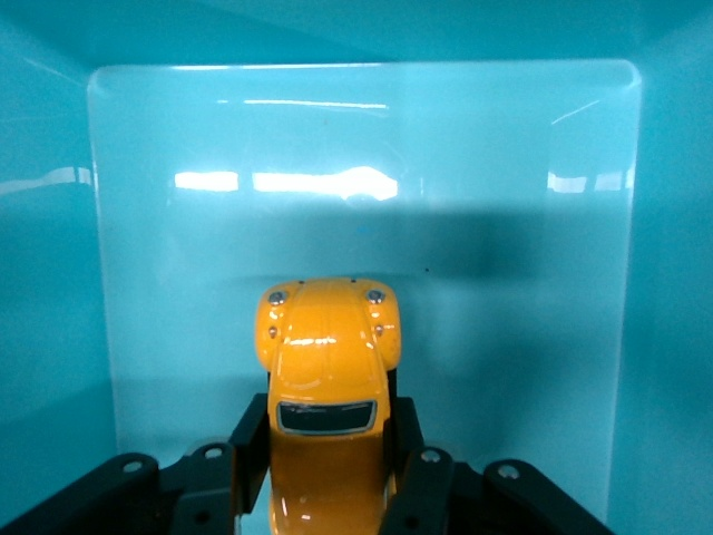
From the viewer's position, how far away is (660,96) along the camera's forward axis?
160 millimetres

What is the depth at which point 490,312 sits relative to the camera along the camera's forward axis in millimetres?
182

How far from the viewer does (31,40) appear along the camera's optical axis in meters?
0.141

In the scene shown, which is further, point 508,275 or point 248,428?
point 508,275

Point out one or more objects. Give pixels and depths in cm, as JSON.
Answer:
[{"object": "car", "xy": [330, 347], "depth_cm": 12.8}, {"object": "bin wall", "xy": [46, 280], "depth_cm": 15.3}]

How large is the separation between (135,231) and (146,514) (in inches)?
4.55

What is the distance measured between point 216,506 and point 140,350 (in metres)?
0.118

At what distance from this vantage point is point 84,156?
0.561ft

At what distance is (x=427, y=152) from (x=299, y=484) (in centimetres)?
12.9

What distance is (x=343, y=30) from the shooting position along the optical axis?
142 mm

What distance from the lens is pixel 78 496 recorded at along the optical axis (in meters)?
0.099

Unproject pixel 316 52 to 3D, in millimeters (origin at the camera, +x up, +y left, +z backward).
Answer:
(81, 16, -159)

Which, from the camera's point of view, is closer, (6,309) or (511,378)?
(6,309)

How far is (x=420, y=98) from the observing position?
0.560 feet

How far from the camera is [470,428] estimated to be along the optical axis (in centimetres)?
18.9

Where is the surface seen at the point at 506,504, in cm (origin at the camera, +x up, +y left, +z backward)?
(-5.4, -3.4, -9.9)

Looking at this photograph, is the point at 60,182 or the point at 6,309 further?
the point at 60,182

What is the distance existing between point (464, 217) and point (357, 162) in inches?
1.94
